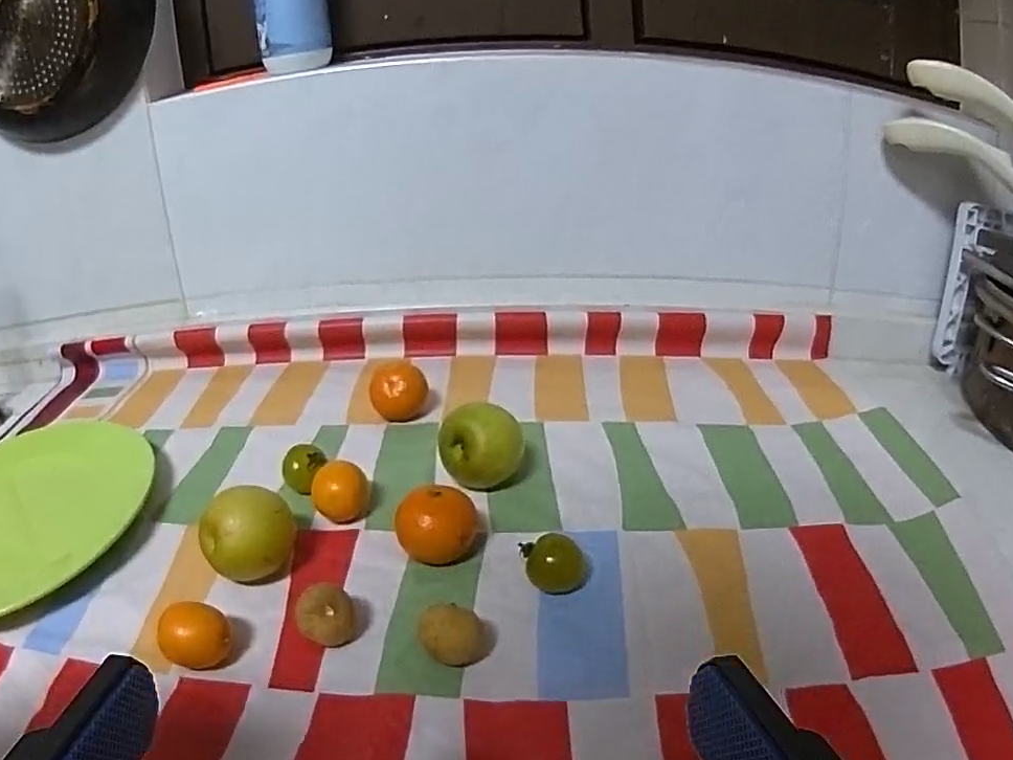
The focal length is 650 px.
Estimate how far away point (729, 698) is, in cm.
8.9
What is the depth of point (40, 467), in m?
0.428
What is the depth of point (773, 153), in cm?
42.3
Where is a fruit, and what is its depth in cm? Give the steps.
Pixel: (247, 529)
Edges: (232, 487), (262, 578)
Size in the image = sqrt((262 - 232)^2 + (578 - 487)^2) = 96 px
Actual size: about 4.8 cm
Depth = focal length * actual size / size in the image = 650 * 4.8 / 96 = 32.5 cm
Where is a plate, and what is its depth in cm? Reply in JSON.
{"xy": [38, 505], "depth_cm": 39.3}
